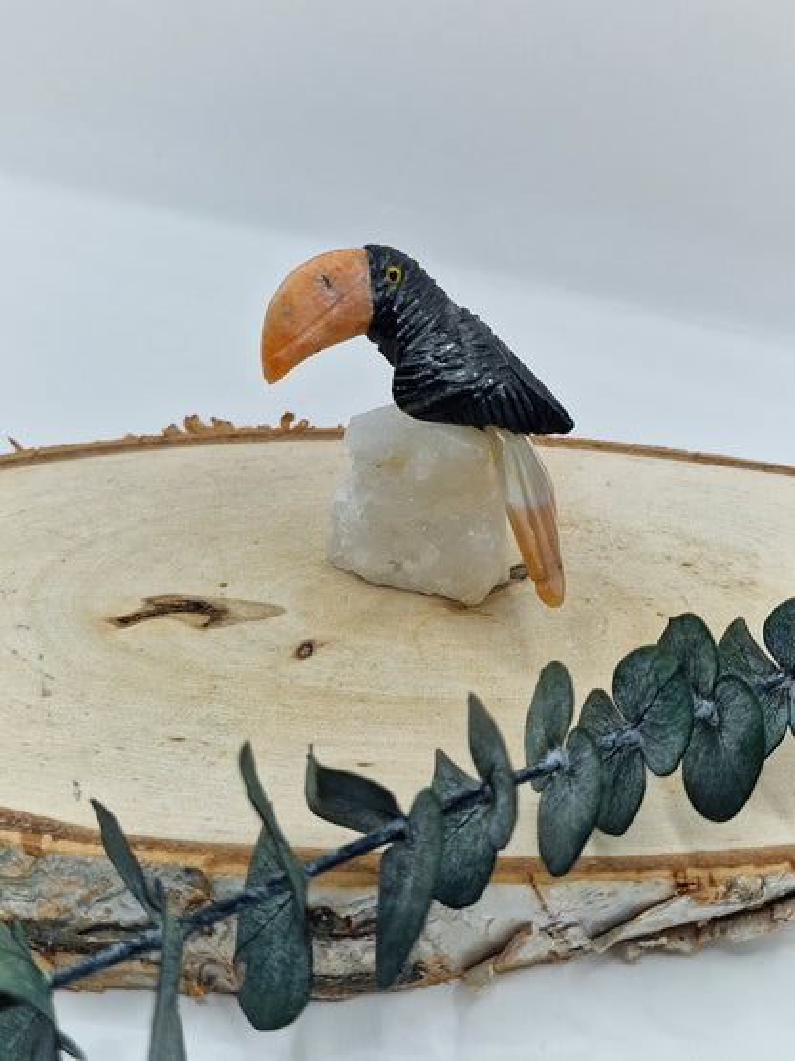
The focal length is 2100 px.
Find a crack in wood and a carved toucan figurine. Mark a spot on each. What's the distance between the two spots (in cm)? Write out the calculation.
Crack in wood: pixel (197, 610), depth ≈ 30.7 cm
Carved toucan figurine: pixel (430, 375), depth ≈ 30.5 cm
Gap in the image plane ≈ 4.8 cm
Depth gap = 30.7 - 30.5 = 0.2 cm
Distance = √(gap in the image plane² + depth gap²) = √(4.8² + 0.2²) = 4.8 cm
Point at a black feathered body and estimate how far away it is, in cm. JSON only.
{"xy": [451, 356], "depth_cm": 30.6}
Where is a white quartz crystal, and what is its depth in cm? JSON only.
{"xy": [419, 509], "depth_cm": 31.5}
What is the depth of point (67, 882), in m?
0.263
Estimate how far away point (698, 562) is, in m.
0.330
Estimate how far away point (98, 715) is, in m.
0.281
